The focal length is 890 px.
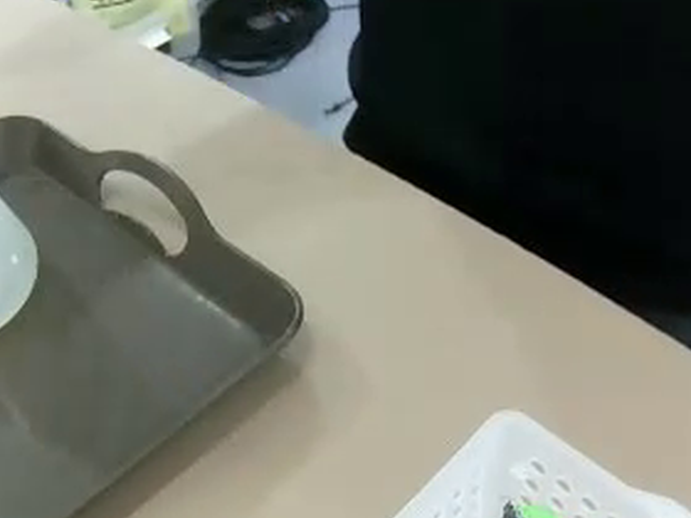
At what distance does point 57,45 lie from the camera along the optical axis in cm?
67.4

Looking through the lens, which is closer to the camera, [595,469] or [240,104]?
[595,469]

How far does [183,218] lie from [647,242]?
28.4 cm

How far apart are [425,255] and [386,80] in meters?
0.165

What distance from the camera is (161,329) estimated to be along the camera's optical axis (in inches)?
18.00

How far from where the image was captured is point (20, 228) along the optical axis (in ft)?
1.556

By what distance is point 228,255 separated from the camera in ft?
1.510

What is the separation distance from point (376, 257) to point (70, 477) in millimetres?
201

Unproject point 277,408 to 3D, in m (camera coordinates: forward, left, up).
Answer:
(0.426, 0.032, -0.072)

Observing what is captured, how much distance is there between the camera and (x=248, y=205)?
1.726ft

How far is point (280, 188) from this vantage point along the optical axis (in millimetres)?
536

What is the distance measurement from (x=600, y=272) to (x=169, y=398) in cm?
30.3

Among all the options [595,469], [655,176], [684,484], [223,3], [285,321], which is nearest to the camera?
[595,469]

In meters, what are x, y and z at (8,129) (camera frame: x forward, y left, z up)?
(0.551, 0.217, 0.088)

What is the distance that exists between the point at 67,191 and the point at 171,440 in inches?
8.48

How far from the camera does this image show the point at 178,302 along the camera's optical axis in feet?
1.547

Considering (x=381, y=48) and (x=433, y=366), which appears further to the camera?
(x=381, y=48)

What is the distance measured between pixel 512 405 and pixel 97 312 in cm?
22.3

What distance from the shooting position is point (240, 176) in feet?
1.788

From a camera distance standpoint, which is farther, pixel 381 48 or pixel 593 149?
pixel 381 48

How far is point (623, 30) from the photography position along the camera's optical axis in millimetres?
460

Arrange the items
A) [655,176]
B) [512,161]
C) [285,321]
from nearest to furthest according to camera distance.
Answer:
[285,321], [655,176], [512,161]

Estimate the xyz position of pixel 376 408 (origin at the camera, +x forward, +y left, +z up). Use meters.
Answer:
(0.422, -0.015, -0.071)
